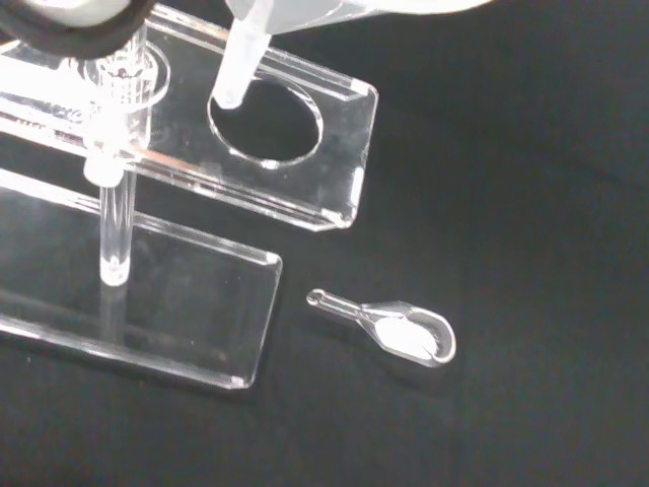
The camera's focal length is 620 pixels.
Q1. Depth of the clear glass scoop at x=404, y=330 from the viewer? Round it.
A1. 17 inches

